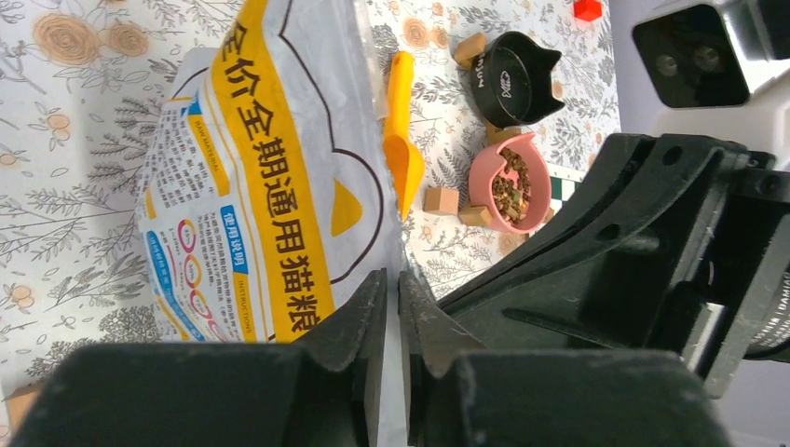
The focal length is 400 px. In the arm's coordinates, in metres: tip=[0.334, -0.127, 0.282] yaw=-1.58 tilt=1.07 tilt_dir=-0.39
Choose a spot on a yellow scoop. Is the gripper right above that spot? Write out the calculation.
Yellow scoop: pixel (404, 157)
Where the gripper would land: (229, 266)
Offset right in the picture ≈ 0.162 m
Offset up in the picture ≈ 0.115 m
Picture right, in the arm's axes = (cos(yaw), sin(yaw)) = (cos(-1.58), sin(-1.58)) = (-0.009, -1.000)
Picture up, in the arm's axes = (-sin(yaw), cos(yaw)) = (1.000, -0.009)
Move = offset right × picture right + offset up × picture up = 0.162 × (-0.009, -1.000) + 0.115 × (1.000, -0.009) = (0.114, -0.163) m
Target = tip + move = (0.334, -0.127) + (0.114, -0.163) = (0.448, -0.290) m
Length of the move = √(0.114² + (-0.163)²) = 0.199 m
Lined up (within 0.02 m)? 0.199 ≥ 0.02, so no
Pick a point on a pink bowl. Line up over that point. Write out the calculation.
Pink bowl: pixel (489, 163)
Where the gripper would land: (229, 266)
Offset right in the picture ≈ 0.295 m
Offset up in the picture ≈ 0.129 m
Picture right, in the arm's axes = (cos(yaw), sin(yaw)) = (cos(-1.58), sin(-1.58)) = (-0.009, -1.000)
Picture up, in the arm's axes = (-sin(yaw), cos(yaw)) = (1.000, -0.009)
Move = offset right × picture right + offset up × picture up = 0.295 × (-0.009, -1.000) + 0.129 × (1.000, -0.009) = (0.126, -0.296) m
Target = tip + move = (0.334, -0.127) + (0.126, -0.296) = (0.460, -0.423) m
Length of the move = √(0.126² + (-0.296)²) = 0.322 m
Lined up before the move (within 0.02 m)? 0.322 ≥ 0.02, so no
